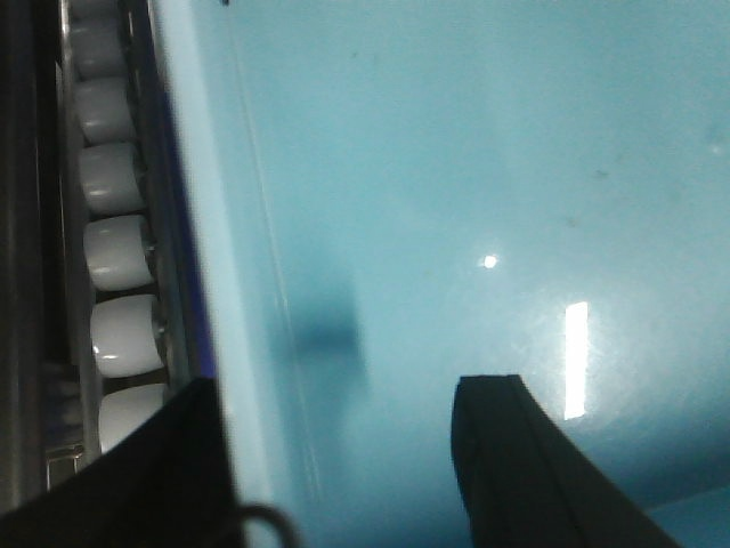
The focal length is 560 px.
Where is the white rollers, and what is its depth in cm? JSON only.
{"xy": [119, 251], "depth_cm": 24.8}
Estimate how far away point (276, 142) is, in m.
0.214
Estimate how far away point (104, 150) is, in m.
0.264
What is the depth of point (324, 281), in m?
0.211
